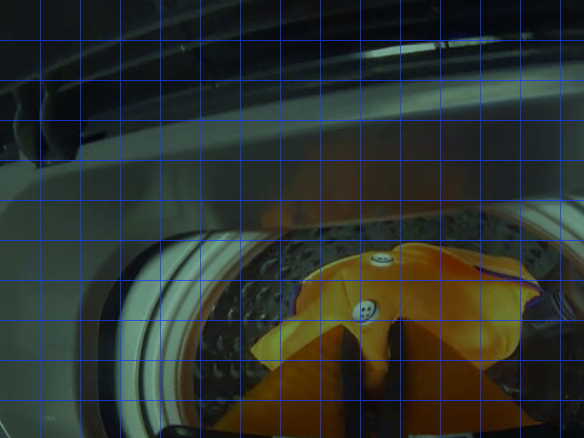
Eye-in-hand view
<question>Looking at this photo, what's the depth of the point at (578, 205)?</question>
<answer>That's 13.8 centimeters.</answer>
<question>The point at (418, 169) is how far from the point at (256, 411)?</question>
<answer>About 9.1 centimeters, straight-line.</answer>
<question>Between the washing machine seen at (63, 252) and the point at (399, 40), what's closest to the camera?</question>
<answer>The point at (399, 40) sits closer.</answer>
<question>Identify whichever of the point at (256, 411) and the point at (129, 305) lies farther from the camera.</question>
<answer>The farther one is the point at (129, 305).</answer>
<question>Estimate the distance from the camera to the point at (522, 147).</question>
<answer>It's about 10.1 centimeters away.</answer>
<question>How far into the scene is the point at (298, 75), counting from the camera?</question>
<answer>About 11.4 centimeters.</answer>
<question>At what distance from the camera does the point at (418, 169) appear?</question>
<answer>Somewhere near 11.8 centimeters.</answer>
